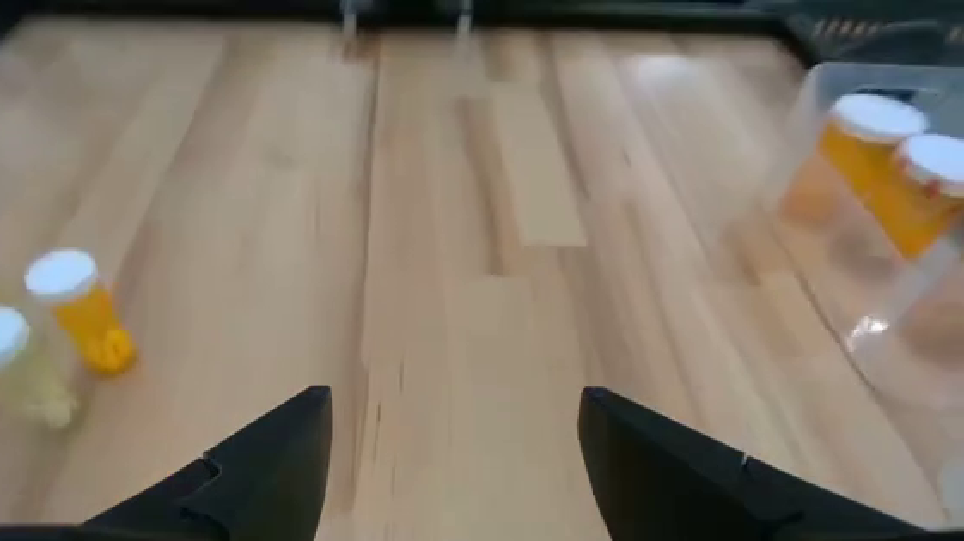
Sweeping the orange pill bottle at x=64, y=284 farther from the white round cap at x=878, y=119: fingers go on which side of the orange pill bottle at x=64, y=284, left or right, in the camera view?
Right

Suppose someone rolled the white round cap at x=878, y=119 directly at the orange pill bottle at x=64, y=284. Would it head toward the right or left of the photo?
Left

After a quarter turn clockwise of the image, which of the orange pill bottle at x=64, y=284 or the white round cap at x=878, y=119 lies closer to the left edge?
The orange pill bottle

